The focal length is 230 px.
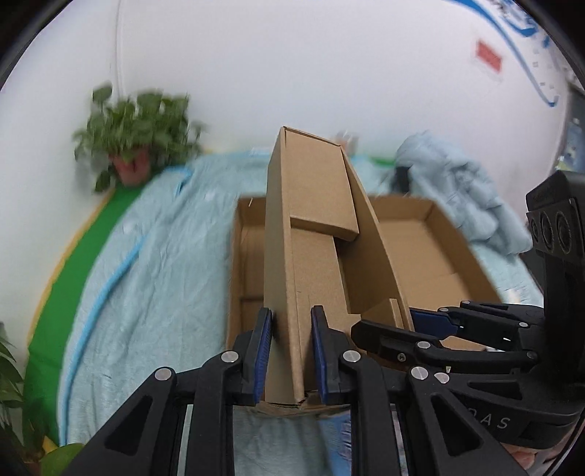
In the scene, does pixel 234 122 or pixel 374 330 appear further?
pixel 234 122

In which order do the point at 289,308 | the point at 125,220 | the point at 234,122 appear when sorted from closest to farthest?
the point at 289,308 < the point at 125,220 < the point at 234,122

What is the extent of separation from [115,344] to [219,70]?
2.275ft

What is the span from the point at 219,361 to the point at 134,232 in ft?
1.659

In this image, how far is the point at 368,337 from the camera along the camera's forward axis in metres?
0.129

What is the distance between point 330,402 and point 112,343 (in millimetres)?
394

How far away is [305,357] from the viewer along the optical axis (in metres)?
0.102

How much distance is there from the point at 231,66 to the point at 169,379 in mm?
695

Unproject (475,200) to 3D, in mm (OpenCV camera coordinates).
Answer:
(548, -157, 492)

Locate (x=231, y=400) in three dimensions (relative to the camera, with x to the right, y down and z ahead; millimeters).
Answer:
(-20, 49, 62)

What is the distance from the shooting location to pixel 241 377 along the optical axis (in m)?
0.070

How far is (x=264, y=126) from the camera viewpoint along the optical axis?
2.089ft

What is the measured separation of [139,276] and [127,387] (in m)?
0.202

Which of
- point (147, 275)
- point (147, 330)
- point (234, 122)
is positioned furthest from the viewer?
point (234, 122)

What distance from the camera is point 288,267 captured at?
0.128m

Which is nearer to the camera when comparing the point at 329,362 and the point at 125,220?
the point at 329,362

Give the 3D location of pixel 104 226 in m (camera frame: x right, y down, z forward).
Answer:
(-0.526, -0.075, 0.466)

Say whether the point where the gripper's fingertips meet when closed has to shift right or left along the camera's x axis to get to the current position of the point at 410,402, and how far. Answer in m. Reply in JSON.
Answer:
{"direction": "right", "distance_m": 0.040}

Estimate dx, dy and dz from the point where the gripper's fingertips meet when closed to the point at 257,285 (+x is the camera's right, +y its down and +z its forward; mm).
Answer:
(-53, 15, 207)

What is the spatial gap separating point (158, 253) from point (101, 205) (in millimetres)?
383

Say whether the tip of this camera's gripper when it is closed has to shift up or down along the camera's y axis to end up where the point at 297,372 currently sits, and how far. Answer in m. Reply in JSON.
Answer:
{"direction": "down", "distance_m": 0.020}

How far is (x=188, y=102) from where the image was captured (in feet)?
1.619

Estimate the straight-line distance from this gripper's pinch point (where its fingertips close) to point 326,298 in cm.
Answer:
3.6

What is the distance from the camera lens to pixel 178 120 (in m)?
0.490

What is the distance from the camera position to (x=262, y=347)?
0.087 metres

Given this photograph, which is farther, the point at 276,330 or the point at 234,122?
the point at 234,122

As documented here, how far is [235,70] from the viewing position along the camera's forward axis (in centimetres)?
46.6
